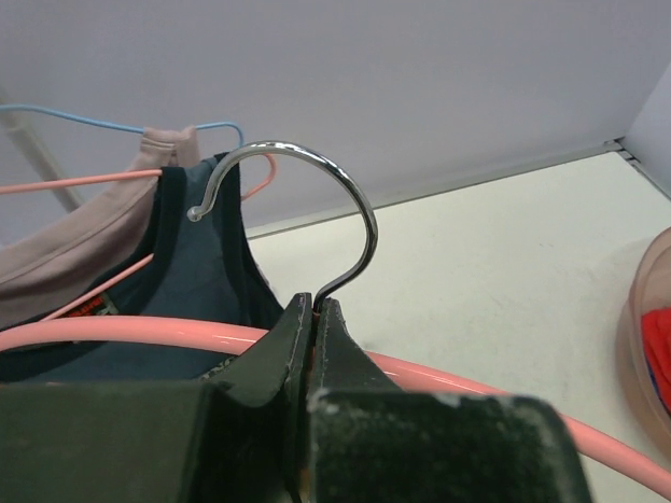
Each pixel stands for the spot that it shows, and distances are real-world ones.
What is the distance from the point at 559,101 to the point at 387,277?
0.451 m

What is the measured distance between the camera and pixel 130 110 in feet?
1.886

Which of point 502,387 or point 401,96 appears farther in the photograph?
point 401,96

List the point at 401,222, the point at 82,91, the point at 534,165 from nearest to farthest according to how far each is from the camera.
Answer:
the point at 82,91
the point at 401,222
the point at 534,165

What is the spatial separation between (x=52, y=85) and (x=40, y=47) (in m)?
0.046

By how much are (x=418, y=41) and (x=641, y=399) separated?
578mm

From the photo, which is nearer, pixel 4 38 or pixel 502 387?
pixel 4 38

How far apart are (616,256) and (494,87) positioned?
348 millimetres

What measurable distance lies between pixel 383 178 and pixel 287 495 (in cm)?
75.1

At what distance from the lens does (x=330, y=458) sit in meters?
0.030

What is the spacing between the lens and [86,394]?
0.032m

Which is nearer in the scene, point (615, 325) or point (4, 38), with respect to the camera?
point (4, 38)

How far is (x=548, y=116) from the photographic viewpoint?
0.786 metres

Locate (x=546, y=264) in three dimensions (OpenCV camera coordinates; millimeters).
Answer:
(351, 22, 704)

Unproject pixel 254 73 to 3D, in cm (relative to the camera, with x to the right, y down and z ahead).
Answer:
(-11.1, -24.3, 58.0)

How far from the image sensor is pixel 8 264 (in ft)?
1.063

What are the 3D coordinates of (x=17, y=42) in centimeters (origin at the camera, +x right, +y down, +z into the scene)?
(-36.5, -24.0, 48.1)

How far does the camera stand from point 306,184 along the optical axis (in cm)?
75.8

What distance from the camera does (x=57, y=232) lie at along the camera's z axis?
340 millimetres

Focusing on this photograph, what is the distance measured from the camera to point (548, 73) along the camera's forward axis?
711mm

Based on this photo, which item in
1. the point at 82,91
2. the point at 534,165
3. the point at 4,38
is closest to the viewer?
the point at 4,38

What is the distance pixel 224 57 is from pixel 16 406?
0.596m

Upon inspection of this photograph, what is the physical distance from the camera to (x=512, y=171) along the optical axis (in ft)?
2.773
